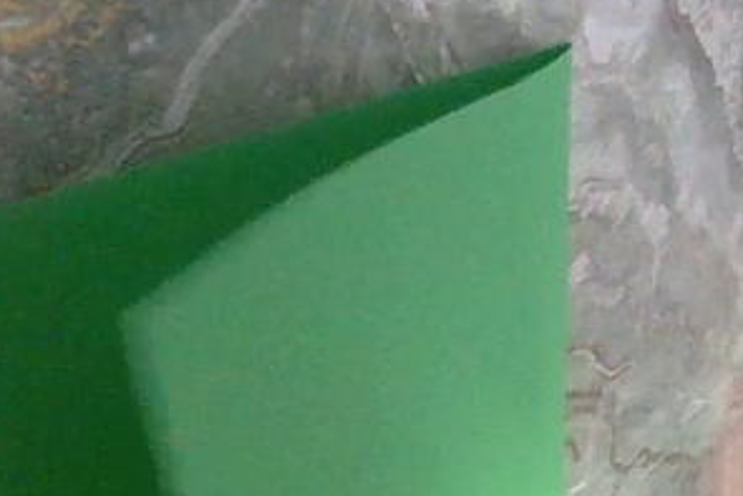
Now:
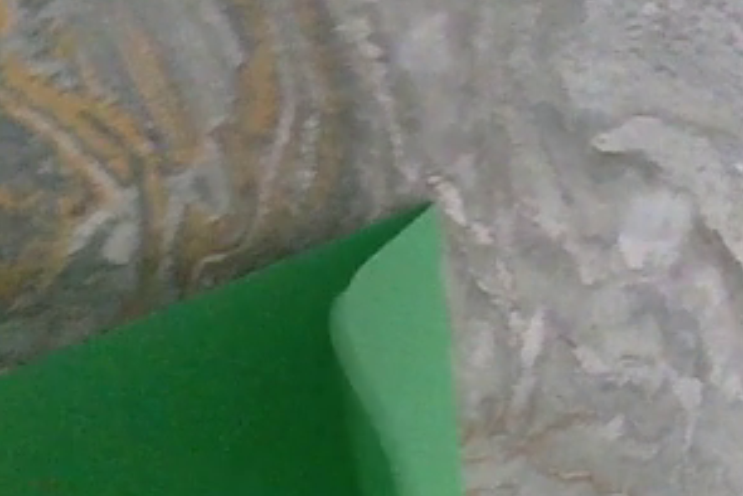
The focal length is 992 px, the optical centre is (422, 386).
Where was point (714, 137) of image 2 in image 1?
out of view
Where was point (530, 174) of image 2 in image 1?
out of view
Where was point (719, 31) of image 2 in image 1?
out of view
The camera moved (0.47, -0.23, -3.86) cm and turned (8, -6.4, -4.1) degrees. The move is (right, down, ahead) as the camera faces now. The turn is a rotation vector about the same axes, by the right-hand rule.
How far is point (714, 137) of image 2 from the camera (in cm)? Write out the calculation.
Same point in image 1: out of view, so can't triangulate
Estimated depth ≈ 18.6 cm
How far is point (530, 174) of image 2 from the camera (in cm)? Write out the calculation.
Same point in image 1: out of view, so can't triangulate
Estimated depth ≈ 15.0 cm
